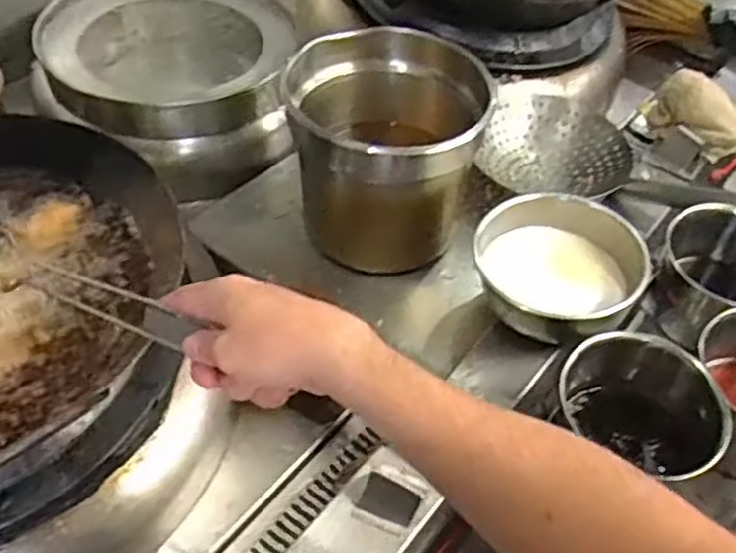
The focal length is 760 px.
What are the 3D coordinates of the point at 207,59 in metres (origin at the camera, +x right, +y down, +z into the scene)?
(-0.217, -0.296, 1.073)

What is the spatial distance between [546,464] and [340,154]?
19.62 inches

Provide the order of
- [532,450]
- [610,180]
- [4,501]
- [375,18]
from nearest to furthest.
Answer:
[532,450] < [4,501] < [610,180] < [375,18]

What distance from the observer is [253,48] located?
105.1 cm

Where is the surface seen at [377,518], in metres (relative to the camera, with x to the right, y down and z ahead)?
(0.010, 0.218, 0.682)

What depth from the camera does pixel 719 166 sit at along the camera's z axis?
122.1cm

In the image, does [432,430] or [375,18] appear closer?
[432,430]

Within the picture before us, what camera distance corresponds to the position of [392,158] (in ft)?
2.634

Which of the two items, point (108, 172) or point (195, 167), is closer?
point (108, 172)

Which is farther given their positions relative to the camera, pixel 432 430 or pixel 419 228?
pixel 419 228

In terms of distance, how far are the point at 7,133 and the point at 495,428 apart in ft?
2.105

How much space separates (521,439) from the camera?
38.7cm

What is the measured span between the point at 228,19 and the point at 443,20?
29.5 cm

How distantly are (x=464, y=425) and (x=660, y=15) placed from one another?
1.055 meters

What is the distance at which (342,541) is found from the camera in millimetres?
674

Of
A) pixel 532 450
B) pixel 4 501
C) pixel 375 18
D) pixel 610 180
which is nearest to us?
pixel 532 450

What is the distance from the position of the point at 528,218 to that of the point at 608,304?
13.0 centimetres

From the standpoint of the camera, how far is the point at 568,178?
1029 millimetres

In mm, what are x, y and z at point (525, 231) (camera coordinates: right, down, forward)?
(173, -49, 816)

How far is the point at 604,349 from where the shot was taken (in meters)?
0.735

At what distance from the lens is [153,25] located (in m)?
1.050

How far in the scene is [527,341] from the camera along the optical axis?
803 millimetres

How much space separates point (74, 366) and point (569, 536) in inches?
17.62
